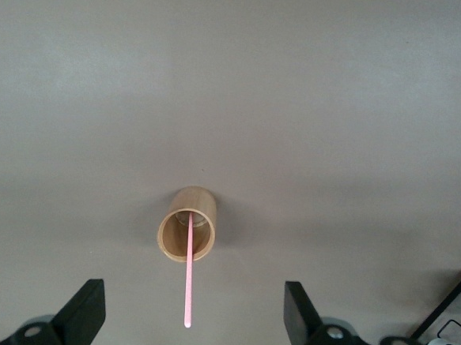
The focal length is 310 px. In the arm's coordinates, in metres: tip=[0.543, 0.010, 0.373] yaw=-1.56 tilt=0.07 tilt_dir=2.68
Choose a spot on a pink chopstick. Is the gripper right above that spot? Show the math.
Pink chopstick: at (190, 225)
Where the gripper would land: (216, 173)
Offset right in the image ~ -0.040 m
Offset up in the image ~ -0.070 m
Image right, in the arm's axes = (cos(yaw), sin(yaw)) = (cos(-1.56), sin(-1.56)) = (0.011, -1.000)
Image up, in the arm's axes = (-sin(yaw), cos(yaw)) = (1.000, 0.011)
Move = offset right * image right + offset up * image up = -0.040 * (0.011, -1.000) + (-0.070) * (1.000, 0.011) = (-0.070, 0.039) m
Goal = tip + move = (0.543, 0.010) + (-0.070, 0.039) = (0.473, 0.049) m
Length of the move = sqrt((-0.070)**2 + 0.039**2) = 0.080 m
Lined up (within 0.02 m)? 0.080 >= 0.02, so no
